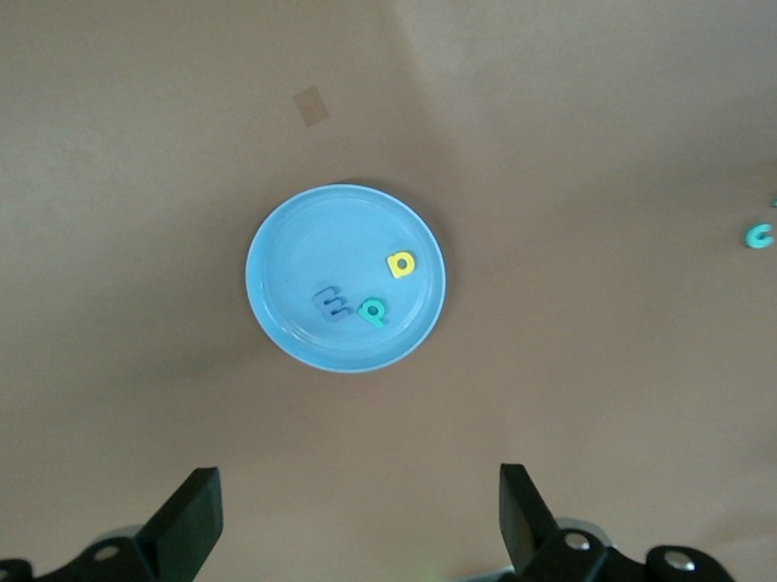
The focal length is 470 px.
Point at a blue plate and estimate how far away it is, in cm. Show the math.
Position in the image: (346, 267)
Edges: (247, 278), (444, 278)
Size in pixels = 444 − 247 = 197 px
Real size ≈ 19.5 cm
Distance = focal length × real size ÷ size in pixels = 470 × 19.5 ÷ 197 = 46.5 cm
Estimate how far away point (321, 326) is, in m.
0.50
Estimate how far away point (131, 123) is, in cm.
42.9
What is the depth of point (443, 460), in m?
0.58
